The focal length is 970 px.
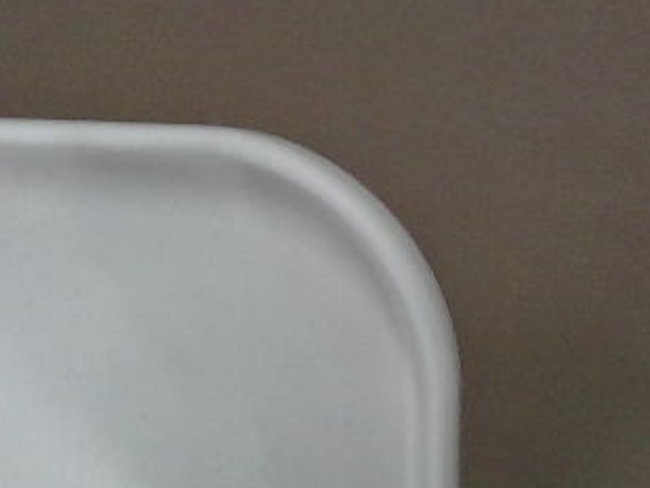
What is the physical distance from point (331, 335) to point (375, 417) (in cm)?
1.8

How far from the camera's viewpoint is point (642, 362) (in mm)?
175

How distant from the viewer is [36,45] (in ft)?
0.643

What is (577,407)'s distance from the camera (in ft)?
0.595

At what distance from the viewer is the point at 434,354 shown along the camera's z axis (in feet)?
0.594

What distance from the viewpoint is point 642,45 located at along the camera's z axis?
159 mm

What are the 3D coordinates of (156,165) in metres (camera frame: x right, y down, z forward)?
(-0.033, -0.015, 0.191)

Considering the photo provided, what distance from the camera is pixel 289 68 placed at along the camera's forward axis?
0.590 feet

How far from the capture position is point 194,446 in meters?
0.194

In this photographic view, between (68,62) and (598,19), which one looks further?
(68,62)

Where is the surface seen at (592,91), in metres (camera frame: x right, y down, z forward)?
(0.045, -0.026, 0.163)

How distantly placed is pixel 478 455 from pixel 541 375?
0.022 meters

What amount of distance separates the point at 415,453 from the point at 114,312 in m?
0.066

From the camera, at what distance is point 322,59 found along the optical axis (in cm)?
17.7

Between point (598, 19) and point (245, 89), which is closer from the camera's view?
point (598, 19)

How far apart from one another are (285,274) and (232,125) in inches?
1.19

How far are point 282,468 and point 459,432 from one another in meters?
0.035

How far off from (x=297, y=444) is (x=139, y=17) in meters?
0.088

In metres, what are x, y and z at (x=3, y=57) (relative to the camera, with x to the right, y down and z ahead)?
(-0.065, -0.037, 0.199)

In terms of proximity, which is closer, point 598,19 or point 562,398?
point 598,19

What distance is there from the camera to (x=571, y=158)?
0.549 ft
